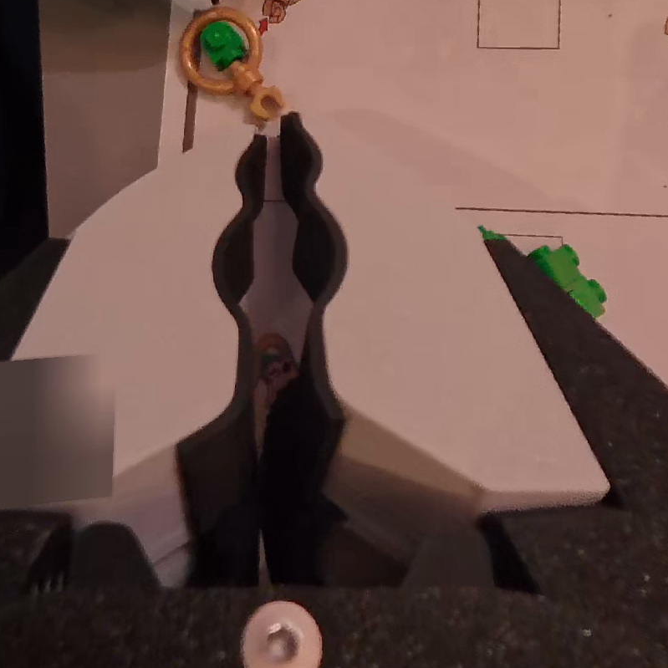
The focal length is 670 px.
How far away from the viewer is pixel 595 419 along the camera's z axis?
0.077m

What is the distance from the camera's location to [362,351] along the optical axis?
0.264ft

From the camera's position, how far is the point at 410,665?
56 mm

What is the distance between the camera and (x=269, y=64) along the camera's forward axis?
13.9cm

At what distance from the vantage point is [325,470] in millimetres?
78
